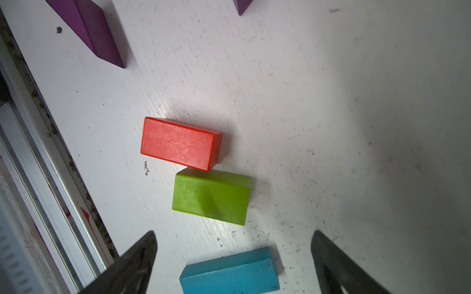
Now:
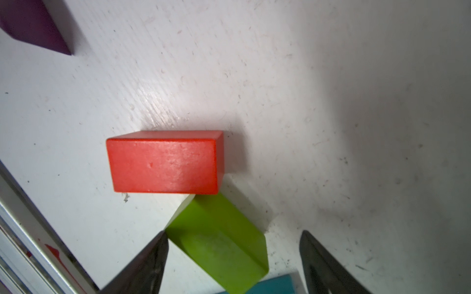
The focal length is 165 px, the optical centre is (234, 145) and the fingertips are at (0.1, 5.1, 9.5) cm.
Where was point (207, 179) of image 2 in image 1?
[204, 159]
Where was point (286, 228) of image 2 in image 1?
[266, 205]
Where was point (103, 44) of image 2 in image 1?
[145, 62]
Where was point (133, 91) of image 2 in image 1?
[161, 94]
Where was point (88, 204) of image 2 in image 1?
[118, 175]
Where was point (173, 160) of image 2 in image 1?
[184, 141]
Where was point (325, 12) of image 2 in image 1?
[295, 47]
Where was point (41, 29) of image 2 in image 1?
[109, 51]
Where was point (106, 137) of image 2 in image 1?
[139, 123]
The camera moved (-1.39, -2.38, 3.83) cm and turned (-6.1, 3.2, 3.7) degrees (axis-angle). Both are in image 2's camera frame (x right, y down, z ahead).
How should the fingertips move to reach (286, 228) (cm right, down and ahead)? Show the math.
Same point in image 1: (266, 205)
Lens distortion: small
Without the rotation = (266, 205) rotated by (6.1, -3.2, -3.7) degrees = (259, 184)
Disparity in y = 184 − 228 = -44 px
Pixels from centre = 184 − 145 = 39 px
Depth = (focal length × move down − pixels from centre × move ahead) / disparity = (165 × (-2.38) − 39 × 3.83) / (-44) = (-392.7 − 149.37) / (-44) = -542.07 / (-44) = 12.3 cm
Right of the camera ≈ 3.9 cm
Down from the camera ≈ 5.8 cm
From the fingertips = (right, down, depth) − fingertips = (3.9, 5.8, 12.3) − (0.1, 5.1, 9.5) = (3.8, 0.7, 2.8) cm
Between the fingers? no
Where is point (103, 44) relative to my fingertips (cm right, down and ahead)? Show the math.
Same point in image 1: (145, 62)
Lens distortion: small, but non-square pixels can throw off triangulation
Estimated depth ≈ 10.4 cm
Right of the camera ≈ -8.3 cm
Down from the camera ≈ -5.9 cm
From the fingertips = (right, down, depth) − fingertips = (-8.3, -5.9, 10.4) − (0.1, 5.1, 9.5) = (-8.4, -11.0, 0.9) cm
Between the fingers? no
